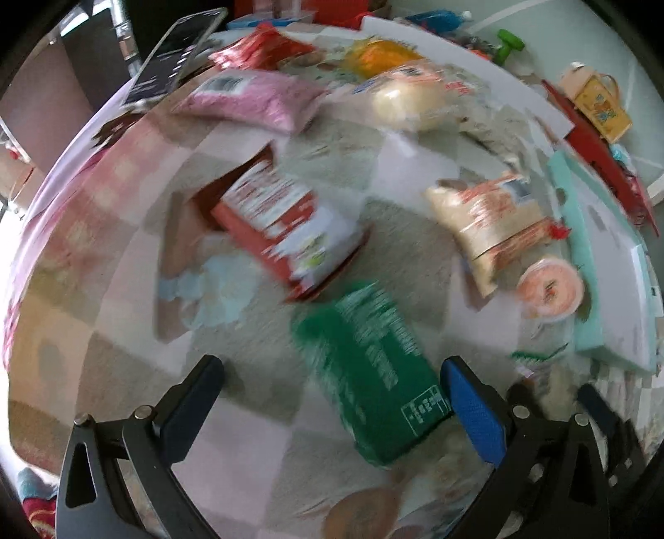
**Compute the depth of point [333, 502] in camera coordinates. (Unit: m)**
0.094 meters

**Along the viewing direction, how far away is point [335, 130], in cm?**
15.8 centimeters

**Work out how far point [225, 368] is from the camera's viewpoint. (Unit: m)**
0.109 meters

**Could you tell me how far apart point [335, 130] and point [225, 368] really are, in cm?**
16.7 centimeters

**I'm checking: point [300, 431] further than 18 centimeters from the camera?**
no

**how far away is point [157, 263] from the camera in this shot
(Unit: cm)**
11.8 centimeters

